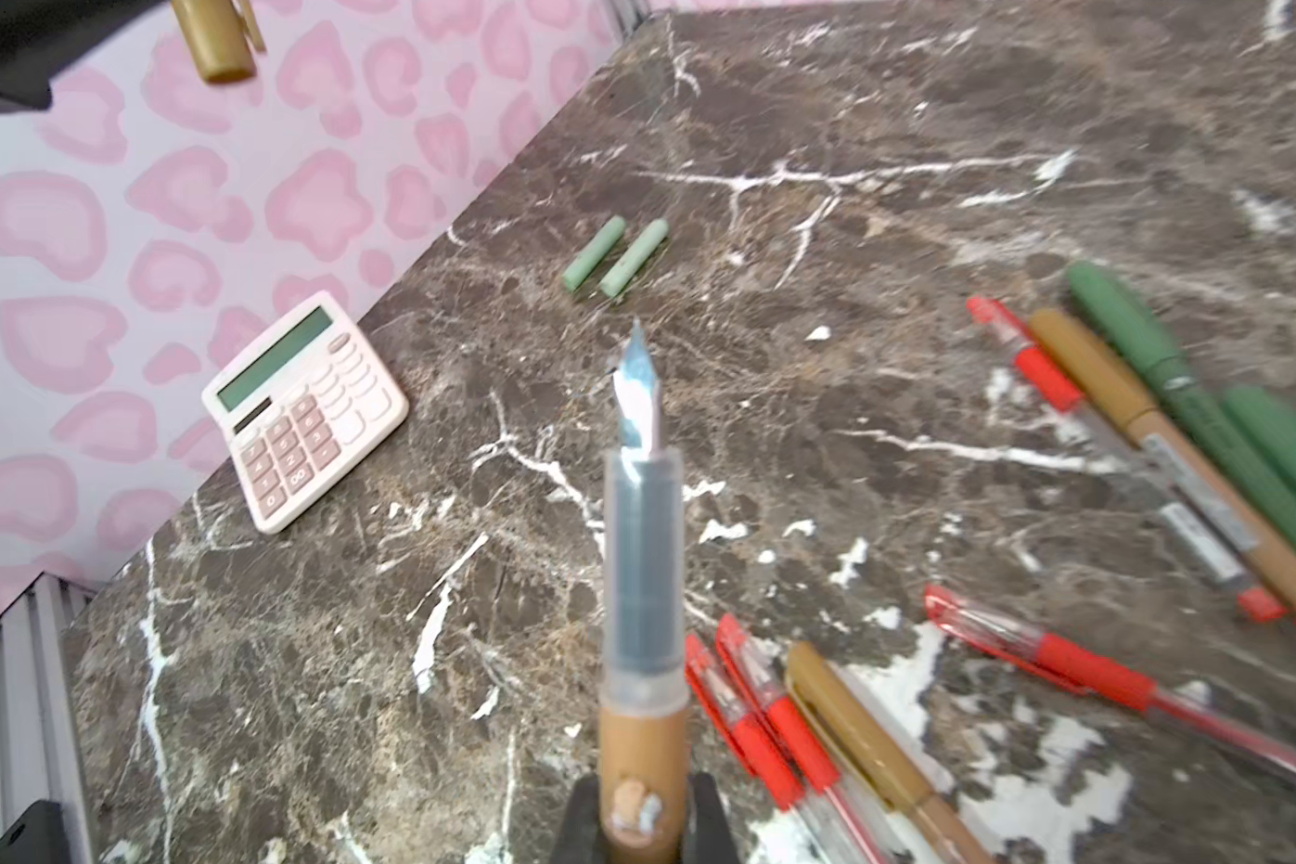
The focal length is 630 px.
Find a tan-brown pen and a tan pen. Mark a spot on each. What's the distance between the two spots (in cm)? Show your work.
Tan-brown pen: pixel (643, 737), depth ≈ 7.8 cm
Tan pen: pixel (1082, 354), depth ≈ 24.7 cm
Gap in the image plane ≈ 18.6 cm
Depth gap = 24.7 - 7.8 = 16.9 cm
Distance = √(gap in the image plane² + depth gap²) = √(18.6² + 16.9²) = 25.1 cm
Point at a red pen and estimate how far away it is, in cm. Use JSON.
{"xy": [1162, 496], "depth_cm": 21.8}
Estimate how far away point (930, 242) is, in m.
0.323
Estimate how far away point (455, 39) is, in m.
0.588
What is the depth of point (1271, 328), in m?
0.234
